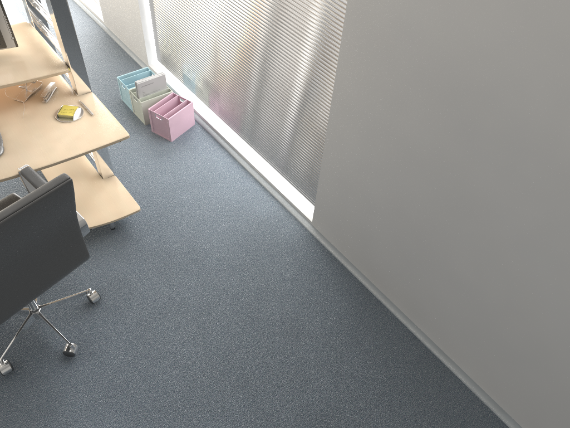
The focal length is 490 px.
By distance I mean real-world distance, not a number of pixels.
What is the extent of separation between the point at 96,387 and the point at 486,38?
2134 mm

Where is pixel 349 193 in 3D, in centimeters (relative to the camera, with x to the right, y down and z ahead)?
(33, -10, 250)

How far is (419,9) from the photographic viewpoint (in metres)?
1.69

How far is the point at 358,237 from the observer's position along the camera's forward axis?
2.61 meters

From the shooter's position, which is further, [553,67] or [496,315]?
[496,315]

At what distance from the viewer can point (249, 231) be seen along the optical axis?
9.60 feet

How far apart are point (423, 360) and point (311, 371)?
1.85 ft

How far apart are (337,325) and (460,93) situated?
135 cm

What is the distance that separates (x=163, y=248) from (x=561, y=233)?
199 cm

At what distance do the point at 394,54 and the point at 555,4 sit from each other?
0.62m

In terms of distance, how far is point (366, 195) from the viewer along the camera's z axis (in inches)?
94.2

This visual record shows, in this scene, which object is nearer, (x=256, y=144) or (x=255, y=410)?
(x=255, y=410)

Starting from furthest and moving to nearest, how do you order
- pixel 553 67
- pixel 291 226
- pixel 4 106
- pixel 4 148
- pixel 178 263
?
pixel 291 226 > pixel 178 263 > pixel 4 106 > pixel 4 148 > pixel 553 67

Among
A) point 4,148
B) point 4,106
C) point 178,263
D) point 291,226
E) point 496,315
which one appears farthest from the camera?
point 291,226

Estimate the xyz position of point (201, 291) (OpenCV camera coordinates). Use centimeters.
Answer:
(-44, 41, 263)

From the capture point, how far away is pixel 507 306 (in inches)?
77.7

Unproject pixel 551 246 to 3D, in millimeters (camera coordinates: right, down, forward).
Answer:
(911, 111, 1689)

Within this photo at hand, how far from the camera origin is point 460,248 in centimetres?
204

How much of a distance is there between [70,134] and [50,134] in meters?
0.09

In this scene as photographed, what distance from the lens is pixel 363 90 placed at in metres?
2.09

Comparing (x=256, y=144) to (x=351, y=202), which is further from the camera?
(x=256, y=144)

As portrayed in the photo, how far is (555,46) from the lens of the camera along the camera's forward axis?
139 centimetres

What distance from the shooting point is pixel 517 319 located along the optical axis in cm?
196
